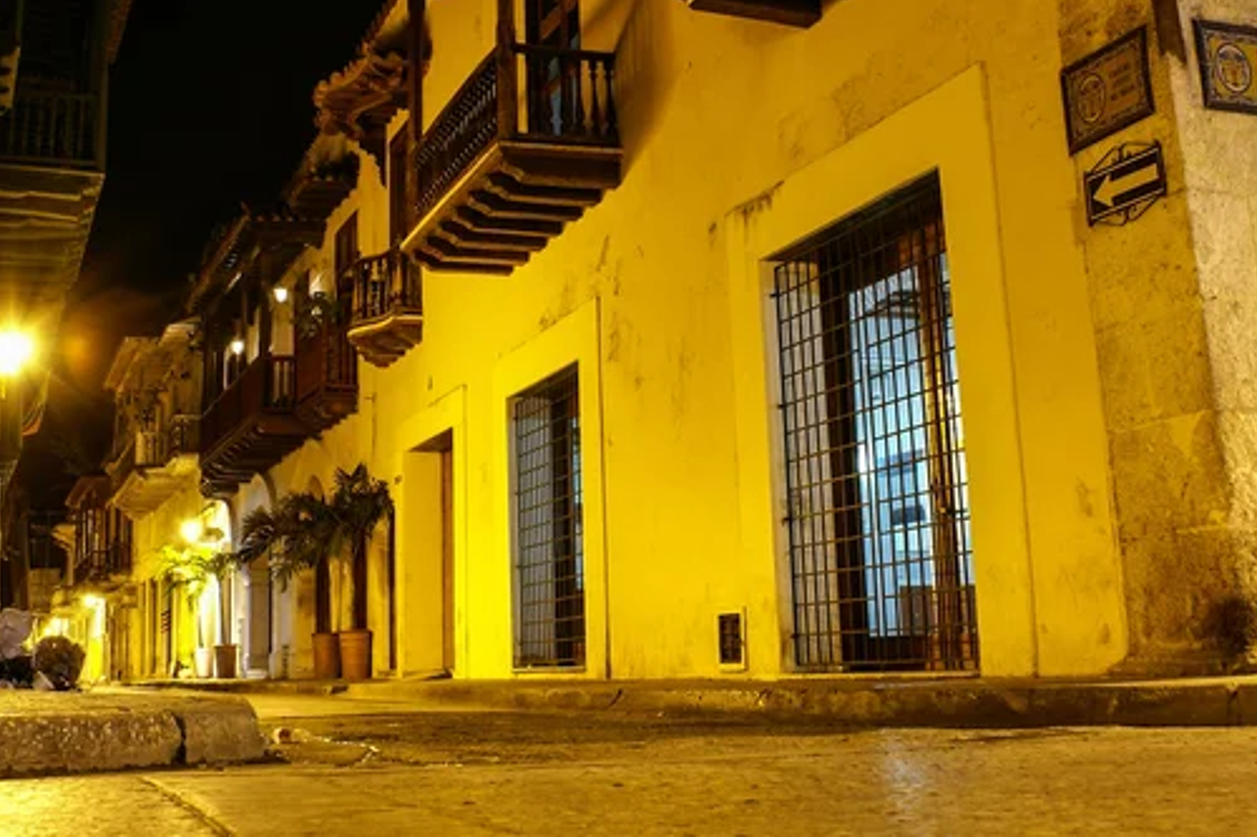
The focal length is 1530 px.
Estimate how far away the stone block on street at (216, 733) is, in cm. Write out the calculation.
Endpoints: (181, 739), (266, 737)
Physical span ≈ 21.3 cm
Span in the image = sqrt((266 - 181)^2 + (739 - 737)^2) = 85 px
Depth = focal length * physical span / span in the image = 1530 * 21.3 / 85 = 383.4 cm
